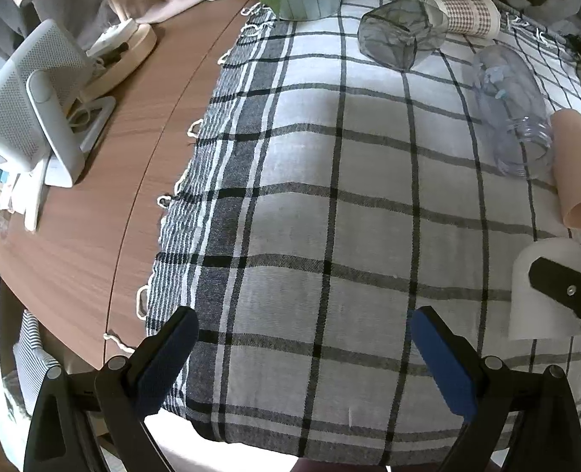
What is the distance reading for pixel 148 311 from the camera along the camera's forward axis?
18.1cm

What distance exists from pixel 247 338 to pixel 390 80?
251mm

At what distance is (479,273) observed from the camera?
15.0 cm

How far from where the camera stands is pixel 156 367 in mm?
71

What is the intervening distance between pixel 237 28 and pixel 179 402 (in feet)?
1.42

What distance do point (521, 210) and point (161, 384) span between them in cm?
26.1

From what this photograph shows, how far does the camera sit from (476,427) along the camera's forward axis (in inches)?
1.50

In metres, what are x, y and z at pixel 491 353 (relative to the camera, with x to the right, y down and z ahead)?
(0.143, 0.086, 0.132)

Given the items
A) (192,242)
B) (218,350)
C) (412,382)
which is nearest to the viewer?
(412,382)

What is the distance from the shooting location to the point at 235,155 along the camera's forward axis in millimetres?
202

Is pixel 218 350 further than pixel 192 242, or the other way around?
pixel 192 242

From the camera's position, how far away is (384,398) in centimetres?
13.9

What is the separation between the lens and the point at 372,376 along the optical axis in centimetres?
14.5

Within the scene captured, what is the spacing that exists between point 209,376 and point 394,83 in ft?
0.95

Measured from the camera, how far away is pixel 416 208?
0.17m

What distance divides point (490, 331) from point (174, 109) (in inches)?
14.03

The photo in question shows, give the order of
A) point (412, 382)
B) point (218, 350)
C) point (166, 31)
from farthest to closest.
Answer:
point (166, 31) > point (218, 350) > point (412, 382)

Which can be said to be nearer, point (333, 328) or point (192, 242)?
point (333, 328)

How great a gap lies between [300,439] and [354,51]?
1.149 feet

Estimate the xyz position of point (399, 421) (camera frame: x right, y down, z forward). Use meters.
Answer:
(0.071, 0.126, 0.132)

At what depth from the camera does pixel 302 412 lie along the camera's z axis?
14.5 cm

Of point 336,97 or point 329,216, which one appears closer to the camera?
point 329,216

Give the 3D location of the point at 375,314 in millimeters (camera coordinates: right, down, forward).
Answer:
(54, 51, 155)
